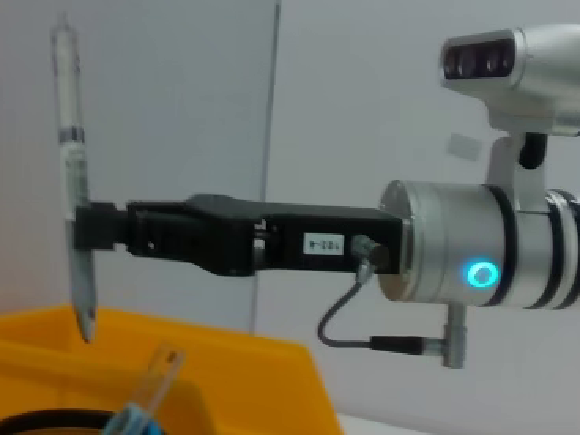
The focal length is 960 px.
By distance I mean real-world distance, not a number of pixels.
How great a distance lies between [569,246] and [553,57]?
9.6 cm

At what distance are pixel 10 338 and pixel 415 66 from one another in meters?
0.471

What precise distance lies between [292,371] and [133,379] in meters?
0.131

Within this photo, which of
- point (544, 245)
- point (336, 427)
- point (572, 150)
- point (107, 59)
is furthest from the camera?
point (572, 150)

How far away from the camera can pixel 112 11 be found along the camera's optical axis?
719 mm

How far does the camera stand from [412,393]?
90.7cm

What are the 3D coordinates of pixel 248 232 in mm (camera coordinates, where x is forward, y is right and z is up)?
(458, -20, -7)

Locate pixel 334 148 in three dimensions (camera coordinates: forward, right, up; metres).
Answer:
(0.943, 0.044, 0.067)

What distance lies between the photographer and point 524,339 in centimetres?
86.3

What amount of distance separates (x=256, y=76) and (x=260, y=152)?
79 mm

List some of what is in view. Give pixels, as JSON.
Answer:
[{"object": "pen", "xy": [73, 196]}]

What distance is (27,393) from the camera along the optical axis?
53.2 cm

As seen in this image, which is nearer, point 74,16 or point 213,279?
point 74,16

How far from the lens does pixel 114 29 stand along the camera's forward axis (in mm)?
723

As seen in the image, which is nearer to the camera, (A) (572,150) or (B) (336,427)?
(B) (336,427)

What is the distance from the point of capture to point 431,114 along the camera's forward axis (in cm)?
89.9

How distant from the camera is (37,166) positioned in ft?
2.165

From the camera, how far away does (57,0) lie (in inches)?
25.96
